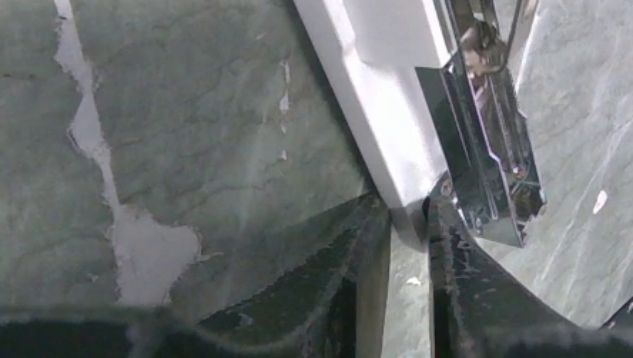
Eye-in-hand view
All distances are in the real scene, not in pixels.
how far away is the spot at pixel (555, 248) from the spot at pixel (285, 107)
Reply in plain English.
Answer: 0.137 metres or so.
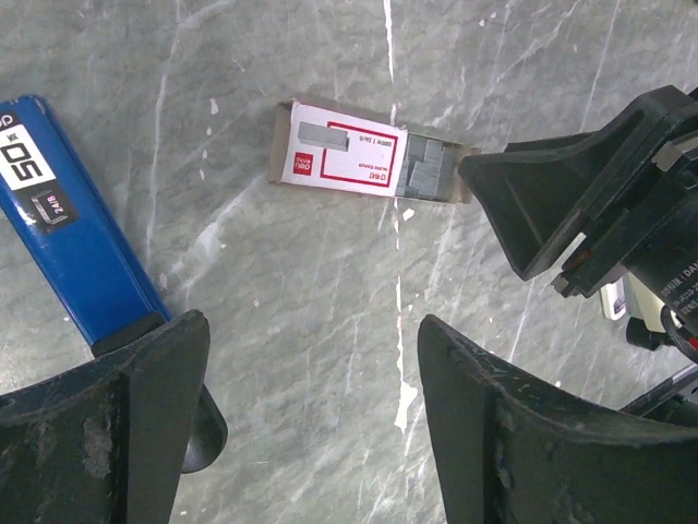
how far away is the spot at pixel (464, 301) from the spot at pixel (476, 255)
Reply in plain English.
Answer: 0.033 metres or so.
